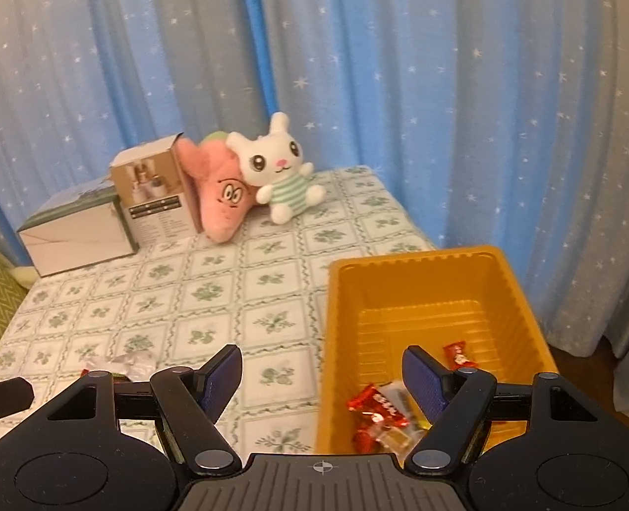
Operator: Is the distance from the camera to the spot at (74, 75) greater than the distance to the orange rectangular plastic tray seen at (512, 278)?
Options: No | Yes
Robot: Yes
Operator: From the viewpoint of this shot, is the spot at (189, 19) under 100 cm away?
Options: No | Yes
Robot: Yes
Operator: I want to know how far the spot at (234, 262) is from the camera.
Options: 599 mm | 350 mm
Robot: 599 mm
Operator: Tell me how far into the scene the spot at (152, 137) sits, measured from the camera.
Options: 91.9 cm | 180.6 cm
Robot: 91.9 cm
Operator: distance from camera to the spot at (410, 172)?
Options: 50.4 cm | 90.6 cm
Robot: 90.6 cm
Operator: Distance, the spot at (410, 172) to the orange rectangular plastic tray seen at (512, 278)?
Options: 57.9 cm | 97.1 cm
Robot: 57.9 cm
